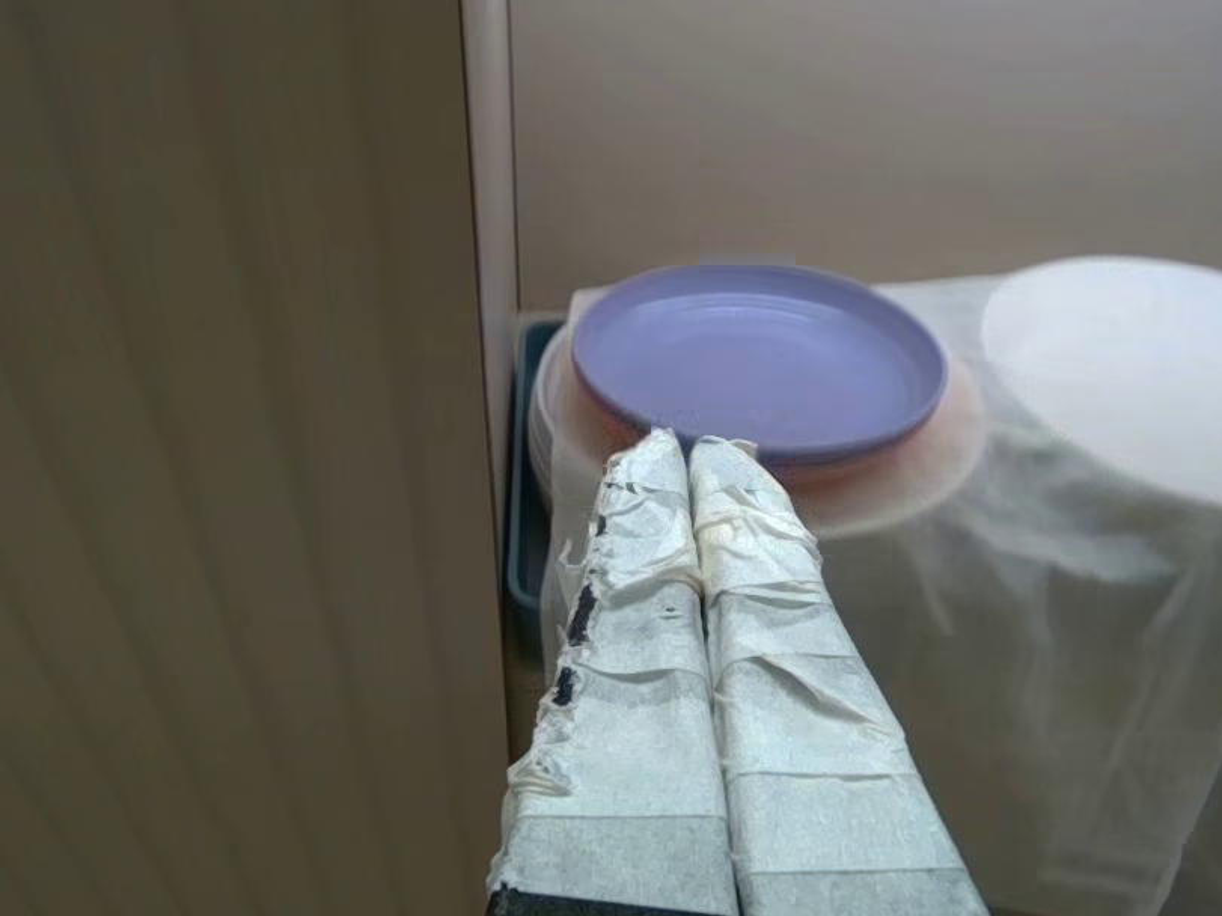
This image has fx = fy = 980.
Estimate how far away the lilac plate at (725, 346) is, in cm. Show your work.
Physical size ≈ 19.1 cm
Endpoints: (590, 308), (935, 407)
Size in pixels = √((935 − 590)² + (407 − 308)²) = 359 px
Depth = focal length × physical size / size in pixels = 980 × 19.1 / 359 = 52.1 cm
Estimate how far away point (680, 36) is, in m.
0.627
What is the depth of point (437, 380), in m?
0.331
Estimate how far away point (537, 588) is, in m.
0.456
